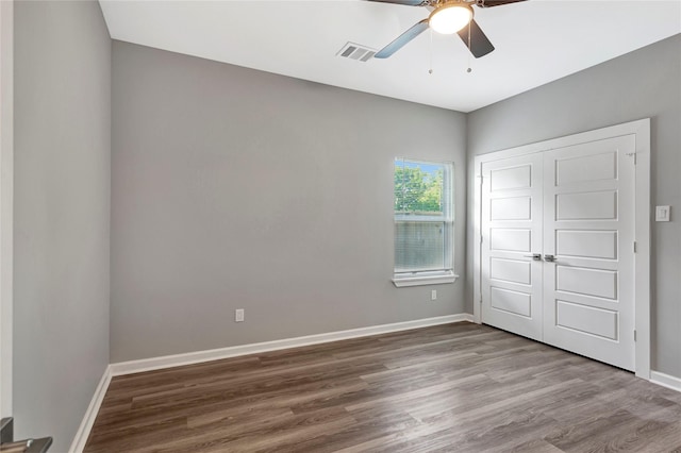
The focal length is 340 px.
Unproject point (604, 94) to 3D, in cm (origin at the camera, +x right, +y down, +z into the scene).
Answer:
(255, -128, 330)

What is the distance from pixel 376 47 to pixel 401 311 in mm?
2985

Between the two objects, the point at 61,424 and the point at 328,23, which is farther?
the point at 328,23

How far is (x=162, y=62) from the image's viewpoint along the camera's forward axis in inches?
122

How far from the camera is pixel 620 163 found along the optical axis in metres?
3.15

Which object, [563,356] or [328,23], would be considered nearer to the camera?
[328,23]

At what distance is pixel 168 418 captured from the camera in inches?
90.9

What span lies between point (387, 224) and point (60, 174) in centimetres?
323

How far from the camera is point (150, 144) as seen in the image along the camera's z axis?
306 cm

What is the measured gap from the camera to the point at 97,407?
2.38 meters

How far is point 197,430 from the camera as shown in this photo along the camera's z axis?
7.16ft

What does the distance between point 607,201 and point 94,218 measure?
432cm

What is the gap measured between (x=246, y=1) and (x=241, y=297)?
2541mm

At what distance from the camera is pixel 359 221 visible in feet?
13.3

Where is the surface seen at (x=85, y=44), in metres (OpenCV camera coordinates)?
(-1.57, -1.12, 2.10)

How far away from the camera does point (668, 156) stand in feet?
9.34

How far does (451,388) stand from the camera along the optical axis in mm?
2766

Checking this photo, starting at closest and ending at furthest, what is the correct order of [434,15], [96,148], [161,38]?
[434,15], [96,148], [161,38]

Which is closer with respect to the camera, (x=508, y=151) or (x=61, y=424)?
(x=61, y=424)

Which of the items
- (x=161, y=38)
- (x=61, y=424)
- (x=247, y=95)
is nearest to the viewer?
(x=61, y=424)

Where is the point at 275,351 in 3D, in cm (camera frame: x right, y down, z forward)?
(-68, 129, 353)

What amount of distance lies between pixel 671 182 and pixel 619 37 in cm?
128

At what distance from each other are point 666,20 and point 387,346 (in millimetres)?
3673
